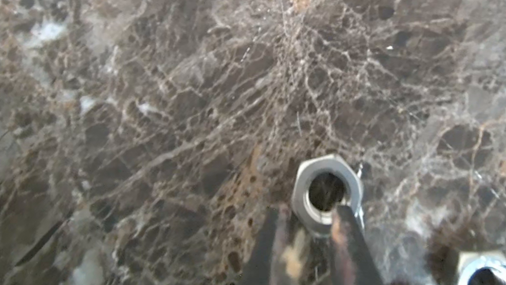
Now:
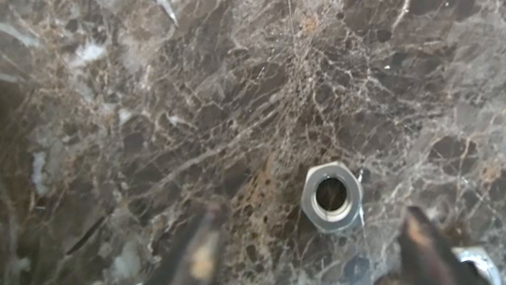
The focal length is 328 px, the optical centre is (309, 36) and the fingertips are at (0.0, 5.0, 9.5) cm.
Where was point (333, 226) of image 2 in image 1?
[329, 230]
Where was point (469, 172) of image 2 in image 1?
[483, 165]
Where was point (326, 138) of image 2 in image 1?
[320, 128]
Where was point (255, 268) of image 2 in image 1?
[238, 279]
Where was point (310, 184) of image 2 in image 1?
[302, 181]
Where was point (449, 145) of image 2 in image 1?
[460, 135]
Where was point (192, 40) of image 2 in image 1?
[167, 18]
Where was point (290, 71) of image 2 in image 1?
[280, 52]
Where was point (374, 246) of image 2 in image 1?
[376, 251]
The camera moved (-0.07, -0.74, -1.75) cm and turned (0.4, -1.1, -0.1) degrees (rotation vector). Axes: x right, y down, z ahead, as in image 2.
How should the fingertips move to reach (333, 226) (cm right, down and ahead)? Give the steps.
In image 1: (329, 230)
Lens distortion: small
Without the rotation = (329, 230) rotated by (-0.4, 1.1, 0.1) degrees = (335, 233)
Disparity in y = 233 - 226 = 7 px, too small to triangulate
Depth ≈ 12.6 cm
Right of the camera ≈ 0.9 cm
Down from the camera ≈ 6.8 cm
From the fingertips = (right, down, depth) - fingertips = (0.9, 6.8, 12.6) - (0.0, 5.0, 9.5) = (0.9, 1.8, 3.1) cm
If I closed now, would that point be between the fingertips? no
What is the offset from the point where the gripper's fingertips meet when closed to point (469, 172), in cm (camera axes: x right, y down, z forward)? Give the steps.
In image 1: (483, 165)
Lens distortion: small
Without the rotation = (483, 165) rotated by (-0.4, 1.1, 0.1) degrees = (491, 169)
Disparity in x = 491 - 469 = 22 px
Pixels from centre = 491 - 309 = 182 px
Depth = (focal length · move right - pixels from centre · move ahead) / disparity = (328 · (-0.07) - 182 · (-1.75)) / 22 = (-22.96 - (-318.5)) / 22 = 295.54 / 22 = 13.4 cm
Right of the camera ≈ 6.5 cm
Down from the camera ≈ 5.2 cm
From the fingertips = (right, down, depth) - fingertips = (6.5, 5.2, 13.4) - (0.0, 5.0, 9.5) = (6.5, 0.2, 3.9) cm
If I closed now, would that point be between the fingertips? no
